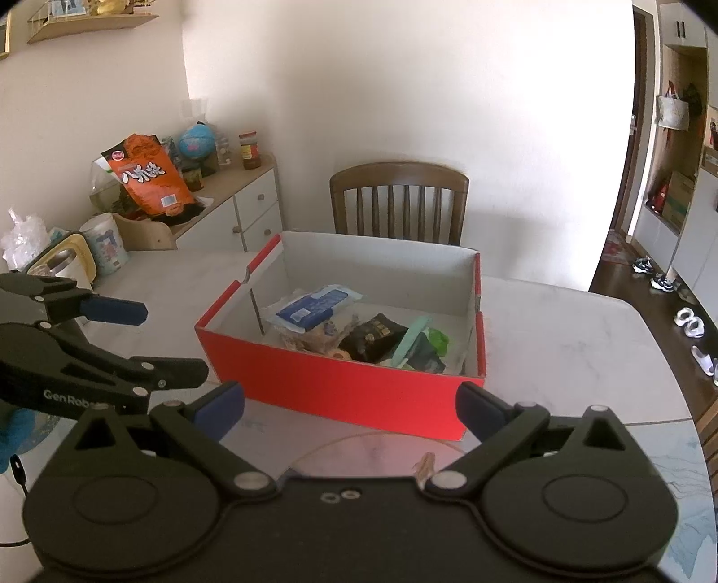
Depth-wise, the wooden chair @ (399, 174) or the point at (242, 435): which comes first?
the point at (242, 435)
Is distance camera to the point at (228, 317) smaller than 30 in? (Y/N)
Y
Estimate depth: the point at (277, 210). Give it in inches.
47.7 in
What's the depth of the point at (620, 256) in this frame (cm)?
200.8 cm
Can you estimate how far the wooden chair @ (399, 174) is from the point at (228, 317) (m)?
0.848 m
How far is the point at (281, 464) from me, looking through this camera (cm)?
30.7 cm
